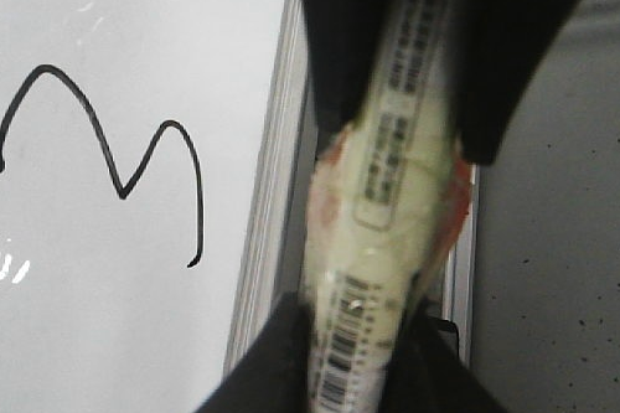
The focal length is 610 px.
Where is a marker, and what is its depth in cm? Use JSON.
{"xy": [391, 184], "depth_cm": 8.6}
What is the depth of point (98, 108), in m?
0.27
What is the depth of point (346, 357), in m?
0.10
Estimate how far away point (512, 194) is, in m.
1.11
